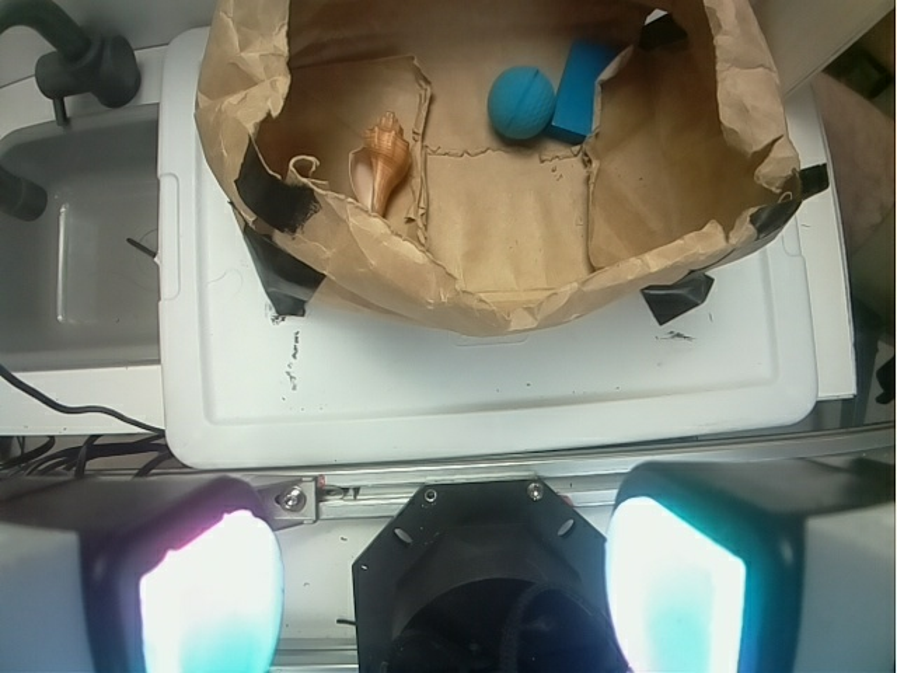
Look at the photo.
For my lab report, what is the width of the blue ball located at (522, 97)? 3.9 cm
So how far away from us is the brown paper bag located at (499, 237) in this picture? 28.1 cm
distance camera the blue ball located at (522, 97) 26.0 cm
